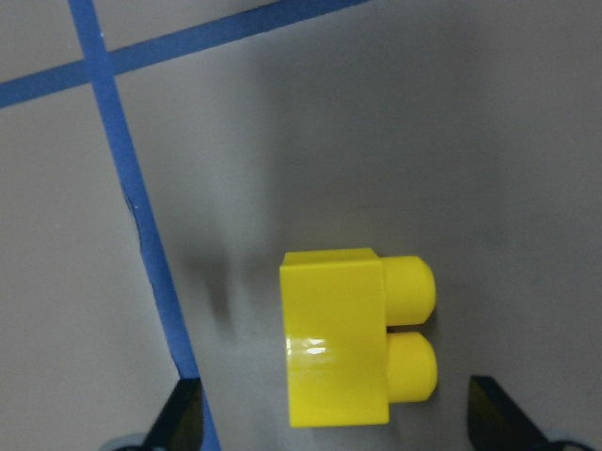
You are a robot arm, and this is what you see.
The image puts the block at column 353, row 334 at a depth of 15.7 cm.
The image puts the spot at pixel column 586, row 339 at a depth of 18.7 cm.
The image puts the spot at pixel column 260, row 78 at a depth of 17.9 cm.
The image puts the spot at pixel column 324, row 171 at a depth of 18.2 cm.
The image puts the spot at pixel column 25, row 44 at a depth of 18.0 cm.
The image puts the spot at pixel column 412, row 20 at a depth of 17.4 cm.
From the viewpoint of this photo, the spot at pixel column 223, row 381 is 19.6 cm away.
